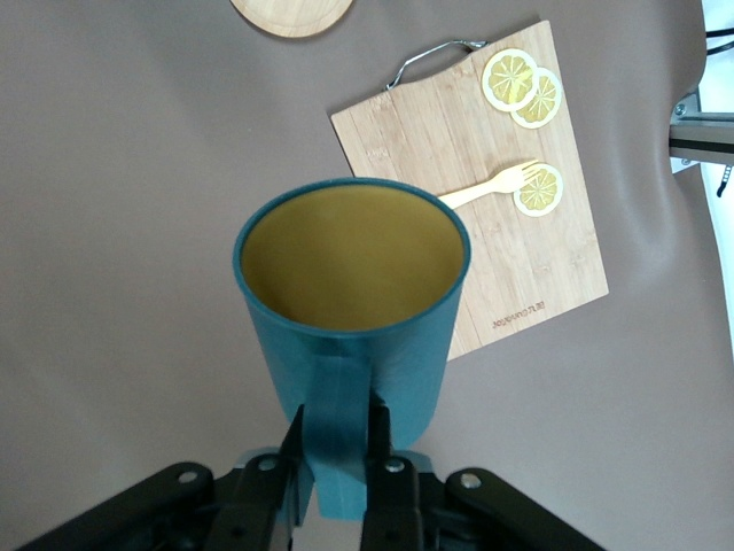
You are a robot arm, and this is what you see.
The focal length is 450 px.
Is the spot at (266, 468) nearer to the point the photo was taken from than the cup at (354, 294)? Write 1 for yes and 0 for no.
1

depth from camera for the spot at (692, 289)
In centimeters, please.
approx. 58.7 centimeters

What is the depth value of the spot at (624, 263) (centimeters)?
approx. 55.7 centimeters

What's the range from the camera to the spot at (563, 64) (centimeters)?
approx. 46.4 centimeters

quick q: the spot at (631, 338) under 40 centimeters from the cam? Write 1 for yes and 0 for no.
0

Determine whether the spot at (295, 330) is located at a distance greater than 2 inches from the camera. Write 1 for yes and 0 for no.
1

